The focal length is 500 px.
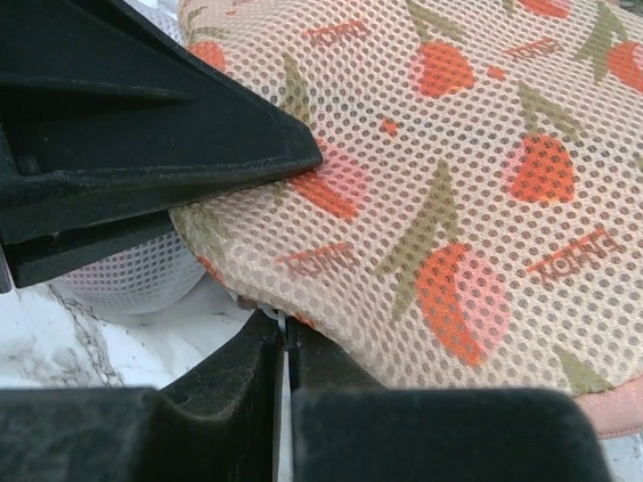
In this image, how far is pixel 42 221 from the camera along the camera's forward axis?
0.090 m

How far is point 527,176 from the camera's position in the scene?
5.24 inches

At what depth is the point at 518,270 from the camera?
12.2 centimetres

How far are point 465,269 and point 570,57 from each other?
86mm

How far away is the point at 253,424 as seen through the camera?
0.066 meters

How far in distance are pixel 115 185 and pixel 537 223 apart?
0.100 meters

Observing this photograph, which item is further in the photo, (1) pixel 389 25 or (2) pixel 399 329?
(1) pixel 389 25

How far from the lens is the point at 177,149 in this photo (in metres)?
0.114

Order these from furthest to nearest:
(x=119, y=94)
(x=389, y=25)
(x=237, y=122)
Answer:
(x=389, y=25)
(x=237, y=122)
(x=119, y=94)

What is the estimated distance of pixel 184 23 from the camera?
0.565ft

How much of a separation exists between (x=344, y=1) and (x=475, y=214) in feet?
0.273

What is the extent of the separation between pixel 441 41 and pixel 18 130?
0.399 ft

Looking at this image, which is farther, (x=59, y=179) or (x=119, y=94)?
(x=119, y=94)

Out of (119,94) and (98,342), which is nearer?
(119,94)

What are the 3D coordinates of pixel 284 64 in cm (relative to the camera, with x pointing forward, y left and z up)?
(14.7, 1.1, 5.3)

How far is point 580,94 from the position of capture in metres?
0.147

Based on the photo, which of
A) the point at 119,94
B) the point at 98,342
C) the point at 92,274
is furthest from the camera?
the point at 98,342

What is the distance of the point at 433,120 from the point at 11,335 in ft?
1.045

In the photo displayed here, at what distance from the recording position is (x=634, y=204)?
129 millimetres

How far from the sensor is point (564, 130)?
13.9cm

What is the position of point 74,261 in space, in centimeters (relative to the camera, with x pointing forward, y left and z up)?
(12.2, 6.2, -0.5)

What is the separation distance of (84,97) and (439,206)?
87mm

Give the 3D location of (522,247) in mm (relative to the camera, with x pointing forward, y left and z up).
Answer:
(124, -50, -2)
